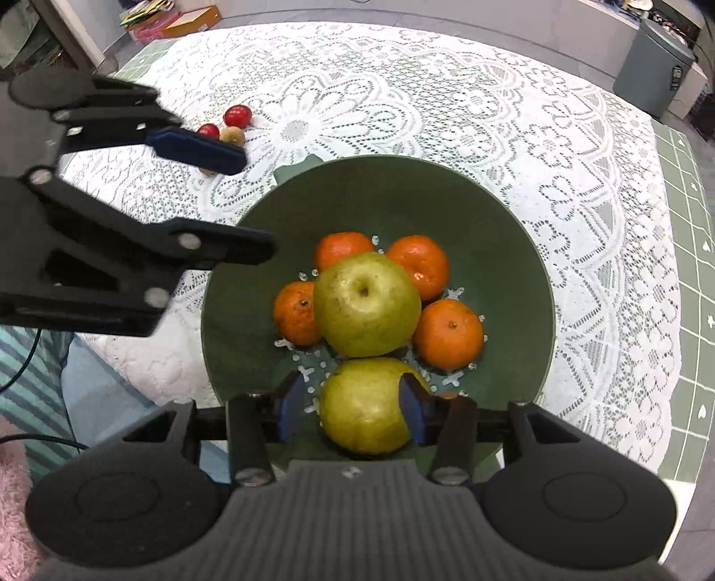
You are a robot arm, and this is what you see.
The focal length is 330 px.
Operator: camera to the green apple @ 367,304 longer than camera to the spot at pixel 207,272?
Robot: no
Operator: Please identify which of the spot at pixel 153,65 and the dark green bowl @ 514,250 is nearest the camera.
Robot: dark green bowl @ 514,250
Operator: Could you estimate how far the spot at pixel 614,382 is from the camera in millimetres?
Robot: 210
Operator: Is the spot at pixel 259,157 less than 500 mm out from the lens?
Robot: yes
